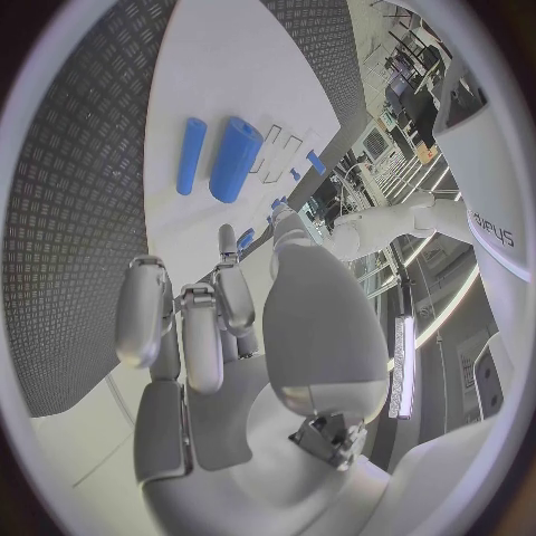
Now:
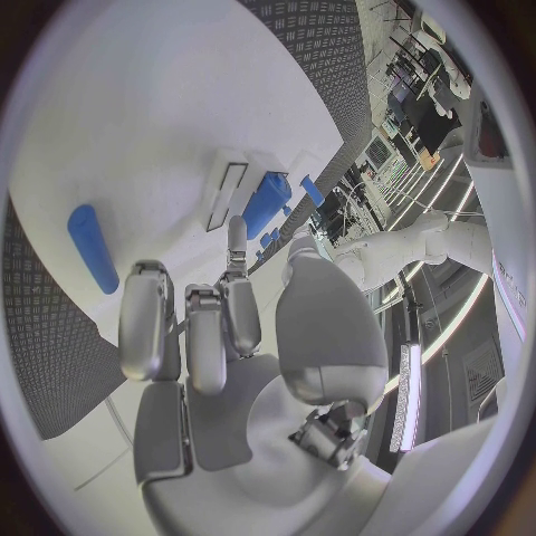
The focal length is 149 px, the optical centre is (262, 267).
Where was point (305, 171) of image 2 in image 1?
[311, 146]
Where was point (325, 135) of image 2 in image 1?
[326, 118]
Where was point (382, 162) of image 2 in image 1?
[379, 153]
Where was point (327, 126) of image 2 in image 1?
[328, 111]
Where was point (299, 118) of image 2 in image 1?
[310, 104]
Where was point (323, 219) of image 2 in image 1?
[320, 206]
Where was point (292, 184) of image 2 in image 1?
[300, 155]
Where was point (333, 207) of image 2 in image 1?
[330, 194]
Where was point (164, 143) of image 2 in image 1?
[242, 100]
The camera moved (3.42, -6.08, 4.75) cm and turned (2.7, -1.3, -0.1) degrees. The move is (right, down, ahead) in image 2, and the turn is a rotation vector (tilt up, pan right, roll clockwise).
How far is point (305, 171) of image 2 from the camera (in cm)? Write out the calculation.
Same point in image 1: (311, 146)
Lens distortion: too large to triangulate
Depth by eye ≈ 20.9 cm
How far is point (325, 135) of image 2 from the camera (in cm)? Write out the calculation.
Same point in image 1: (326, 118)
Lens distortion: too large to triangulate
Depth by eye ≈ 16.9 cm
